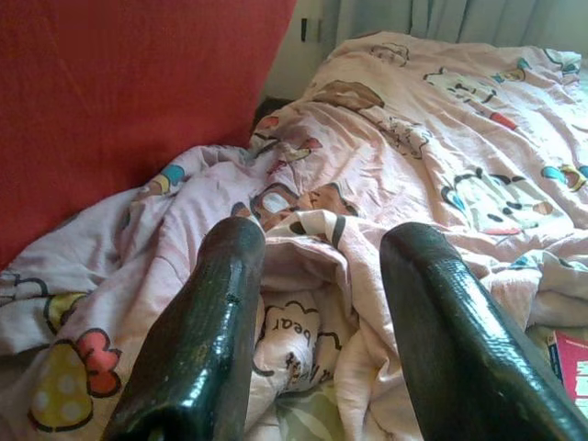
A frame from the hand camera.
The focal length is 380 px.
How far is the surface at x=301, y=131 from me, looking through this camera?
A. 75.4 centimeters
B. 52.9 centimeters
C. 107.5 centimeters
A

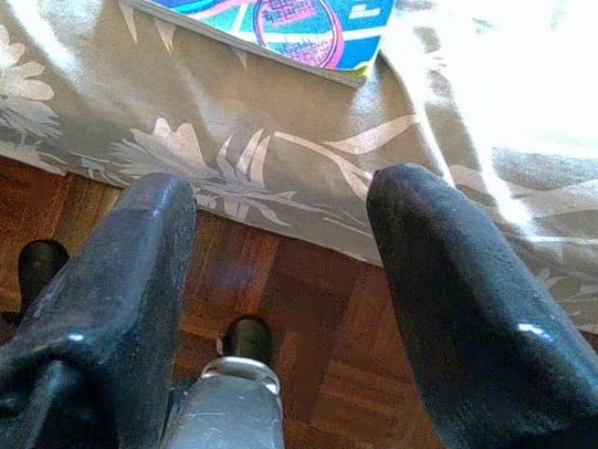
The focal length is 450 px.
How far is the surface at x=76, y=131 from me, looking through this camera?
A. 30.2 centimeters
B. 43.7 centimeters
A

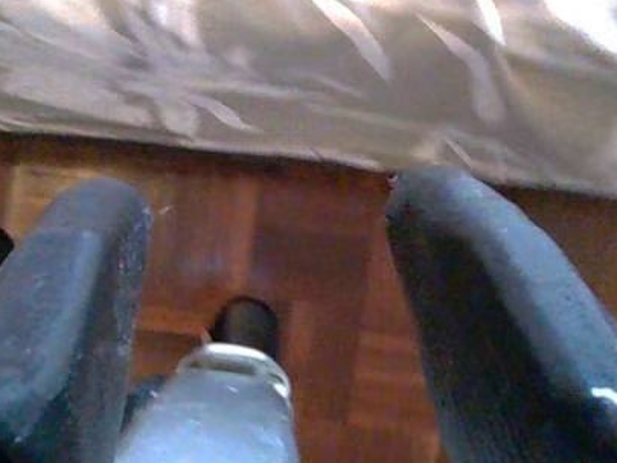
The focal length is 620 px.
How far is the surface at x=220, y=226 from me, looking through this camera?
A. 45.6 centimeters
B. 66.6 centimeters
B

